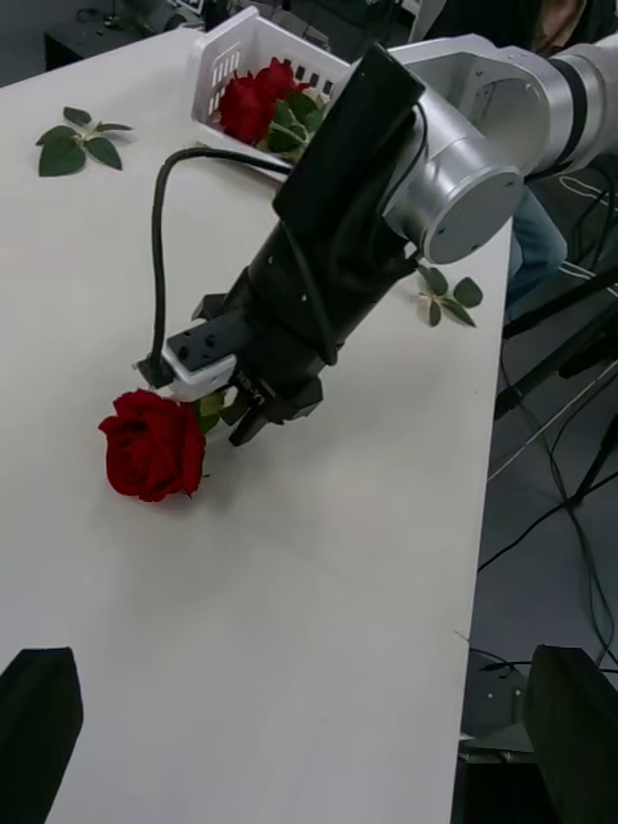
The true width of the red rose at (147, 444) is 7.0 centimetres.
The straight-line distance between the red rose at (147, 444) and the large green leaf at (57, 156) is 44.1 centimetres.
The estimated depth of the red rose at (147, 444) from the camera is 33.7 centimetres.
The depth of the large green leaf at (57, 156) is 58.1 centimetres.
